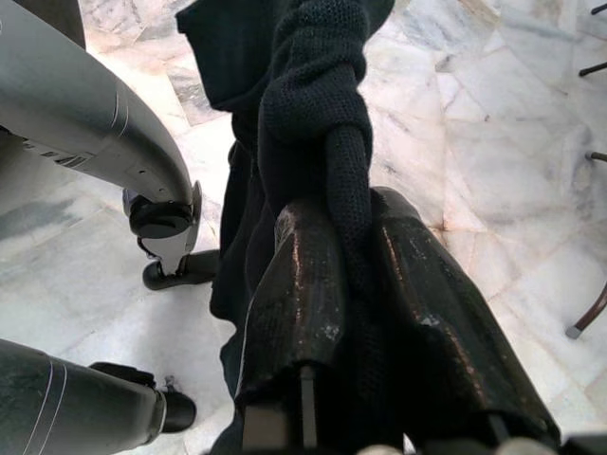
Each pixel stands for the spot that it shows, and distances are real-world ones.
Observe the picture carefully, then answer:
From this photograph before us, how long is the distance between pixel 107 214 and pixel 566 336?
1055mm

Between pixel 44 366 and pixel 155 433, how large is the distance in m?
0.20

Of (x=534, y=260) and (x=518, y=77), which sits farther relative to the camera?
(x=518, y=77)

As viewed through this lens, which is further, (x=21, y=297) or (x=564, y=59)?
(x=564, y=59)

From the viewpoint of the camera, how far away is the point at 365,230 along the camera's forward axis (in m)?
0.07

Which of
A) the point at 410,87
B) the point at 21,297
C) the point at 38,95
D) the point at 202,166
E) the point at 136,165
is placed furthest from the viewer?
the point at 410,87

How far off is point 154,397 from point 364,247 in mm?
420

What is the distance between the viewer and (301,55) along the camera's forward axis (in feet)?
0.27

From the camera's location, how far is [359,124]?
7.9cm

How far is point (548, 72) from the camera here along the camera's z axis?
1.23 m

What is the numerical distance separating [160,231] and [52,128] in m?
0.22

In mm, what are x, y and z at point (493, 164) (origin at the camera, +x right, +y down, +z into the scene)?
(525, -164, 1041)

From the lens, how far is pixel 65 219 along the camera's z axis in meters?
0.77

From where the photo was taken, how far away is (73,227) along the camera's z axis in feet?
2.52

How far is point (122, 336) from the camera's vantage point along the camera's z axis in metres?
0.70

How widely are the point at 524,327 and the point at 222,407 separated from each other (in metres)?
0.69

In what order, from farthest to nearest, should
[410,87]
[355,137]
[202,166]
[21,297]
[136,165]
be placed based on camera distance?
[410,87] > [202,166] > [21,297] > [136,165] > [355,137]

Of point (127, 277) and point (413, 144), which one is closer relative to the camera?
point (127, 277)

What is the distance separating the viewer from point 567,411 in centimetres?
82.0

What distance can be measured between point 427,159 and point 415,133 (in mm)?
84

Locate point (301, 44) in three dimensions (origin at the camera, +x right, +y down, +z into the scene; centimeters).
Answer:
(0.0, -3.9, 8.3)

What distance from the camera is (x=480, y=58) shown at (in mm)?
1199

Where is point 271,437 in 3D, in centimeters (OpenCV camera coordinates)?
(-0.5, 3.5, 6.3)
